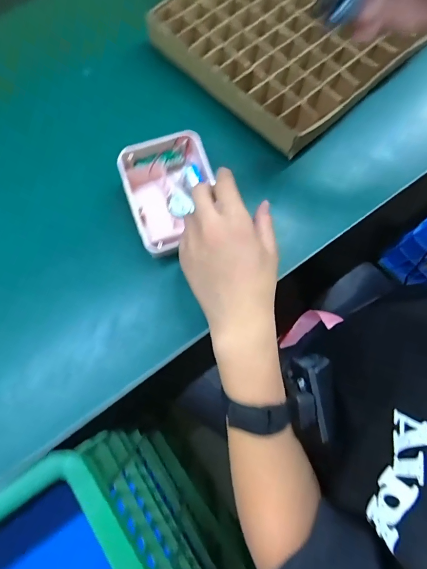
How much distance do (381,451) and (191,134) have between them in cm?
35.0

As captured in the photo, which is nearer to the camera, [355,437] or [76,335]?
[355,437]

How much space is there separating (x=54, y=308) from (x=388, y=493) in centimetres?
46.7

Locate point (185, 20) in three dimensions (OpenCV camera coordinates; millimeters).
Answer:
(-40, -368, 436)

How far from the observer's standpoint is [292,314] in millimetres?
671

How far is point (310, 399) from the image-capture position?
29.2cm

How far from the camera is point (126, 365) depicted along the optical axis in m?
0.518

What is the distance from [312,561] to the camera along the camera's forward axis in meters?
0.259

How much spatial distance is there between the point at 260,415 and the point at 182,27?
0.502m

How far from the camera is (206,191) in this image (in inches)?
11.91

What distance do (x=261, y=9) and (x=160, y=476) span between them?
2.351ft

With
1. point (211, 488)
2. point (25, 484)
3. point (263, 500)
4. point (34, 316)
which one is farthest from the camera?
point (211, 488)

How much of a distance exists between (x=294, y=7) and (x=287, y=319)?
509 millimetres

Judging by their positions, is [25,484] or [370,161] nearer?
[25,484]

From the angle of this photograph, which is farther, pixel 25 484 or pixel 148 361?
pixel 148 361

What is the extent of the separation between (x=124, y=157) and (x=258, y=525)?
0.386 meters

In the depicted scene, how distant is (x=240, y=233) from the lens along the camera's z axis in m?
0.278

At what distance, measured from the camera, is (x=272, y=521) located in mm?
287

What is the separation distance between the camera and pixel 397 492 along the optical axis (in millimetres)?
214

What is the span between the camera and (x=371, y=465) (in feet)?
0.793

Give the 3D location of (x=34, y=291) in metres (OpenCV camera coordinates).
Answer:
(-0.281, 0.009, 0.499)

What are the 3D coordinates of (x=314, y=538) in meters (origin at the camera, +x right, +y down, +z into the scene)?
(0.076, 0.196, 0.276)

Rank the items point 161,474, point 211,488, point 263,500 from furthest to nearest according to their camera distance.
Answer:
point 211,488 → point 161,474 → point 263,500
